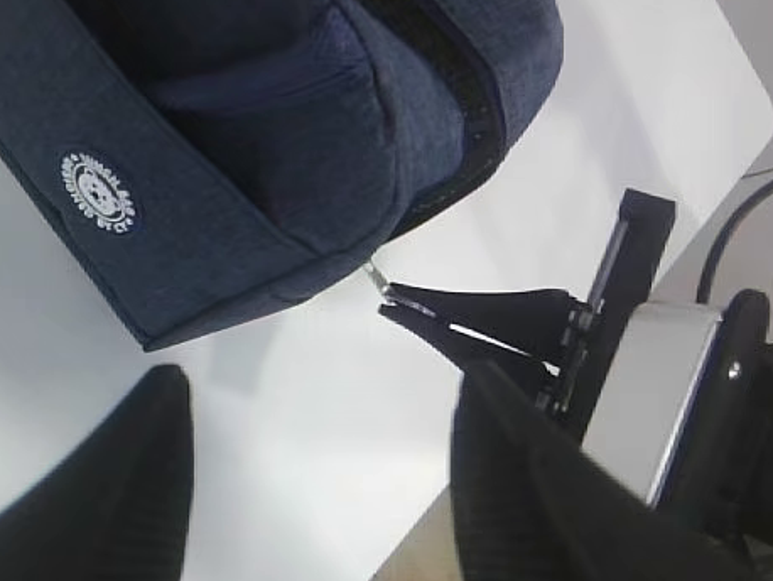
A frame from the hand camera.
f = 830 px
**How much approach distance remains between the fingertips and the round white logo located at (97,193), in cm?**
19.0

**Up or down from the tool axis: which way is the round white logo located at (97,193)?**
down

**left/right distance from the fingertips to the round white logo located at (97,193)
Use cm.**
left 8.3

